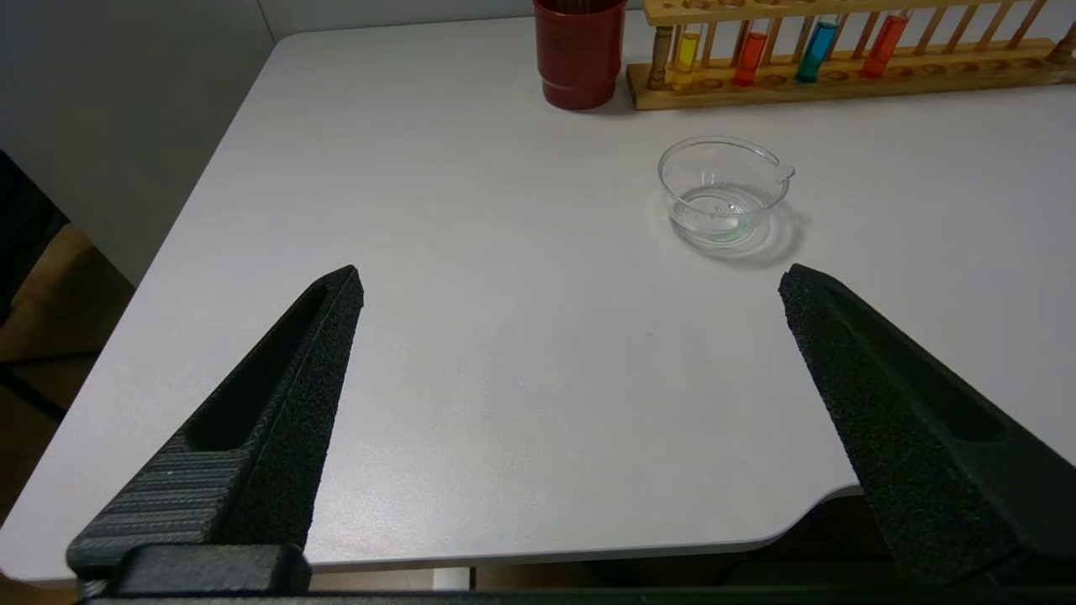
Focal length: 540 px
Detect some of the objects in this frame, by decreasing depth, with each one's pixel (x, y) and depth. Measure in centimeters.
wooden test tube rack: [957, 50]; 50.1 cm
test tube: [682, 77]; 48.8 cm
test tube: [753, 44]; 46.9 cm
test tube: [885, 44]; 46.7 cm
test tube: [824, 34]; 46.0 cm
dark red cup: [579, 42]; 45.3 cm
clear glass bowl: [717, 191]; 41.2 cm

